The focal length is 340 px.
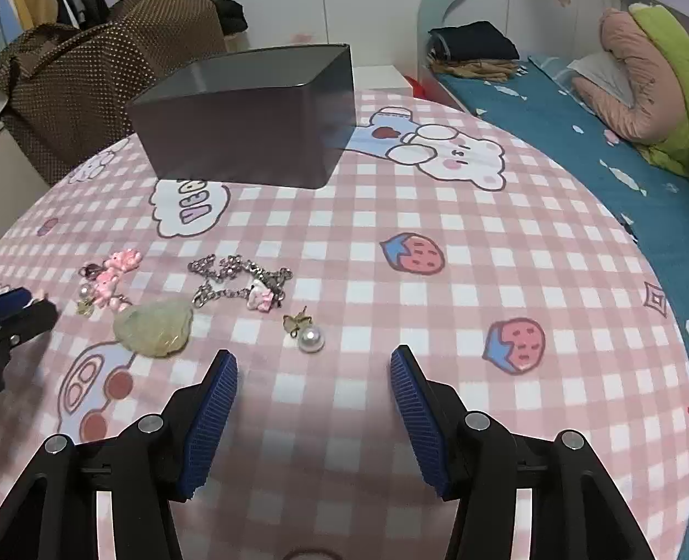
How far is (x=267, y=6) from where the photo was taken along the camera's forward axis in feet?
3.27

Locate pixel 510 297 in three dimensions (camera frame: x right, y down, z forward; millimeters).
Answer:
(80, 8, 149)

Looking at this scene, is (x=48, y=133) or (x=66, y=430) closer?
(x=66, y=430)

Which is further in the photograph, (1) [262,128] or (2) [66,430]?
(1) [262,128]

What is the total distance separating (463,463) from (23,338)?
20.8 centimetres

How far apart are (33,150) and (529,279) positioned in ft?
3.59

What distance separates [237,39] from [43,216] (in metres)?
1.27

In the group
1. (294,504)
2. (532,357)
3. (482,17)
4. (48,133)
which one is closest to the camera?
(294,504)

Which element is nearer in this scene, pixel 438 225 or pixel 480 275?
pixel 480 275

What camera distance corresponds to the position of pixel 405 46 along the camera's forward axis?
3.903 feet

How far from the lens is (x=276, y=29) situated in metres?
1.09

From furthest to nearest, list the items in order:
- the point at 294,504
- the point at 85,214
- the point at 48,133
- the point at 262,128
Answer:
the point at 48,133, the point at 85,214, the point at 262,128, the point at 294,504

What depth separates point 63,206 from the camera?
233mm

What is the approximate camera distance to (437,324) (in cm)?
14.4

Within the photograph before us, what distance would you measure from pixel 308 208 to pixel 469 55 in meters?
1.20

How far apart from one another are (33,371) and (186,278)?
117mm

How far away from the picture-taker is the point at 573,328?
0.445 feet

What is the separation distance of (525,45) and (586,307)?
165.0cm

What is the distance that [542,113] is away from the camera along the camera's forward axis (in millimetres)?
876

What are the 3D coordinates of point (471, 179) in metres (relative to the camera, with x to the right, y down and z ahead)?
(0.084, -0.064, 0.205)

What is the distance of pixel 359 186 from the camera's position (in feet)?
0.67

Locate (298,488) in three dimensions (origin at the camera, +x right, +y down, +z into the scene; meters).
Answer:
(-0.015, 0.075, 0.105)

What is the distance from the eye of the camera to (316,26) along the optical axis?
3.602 feet
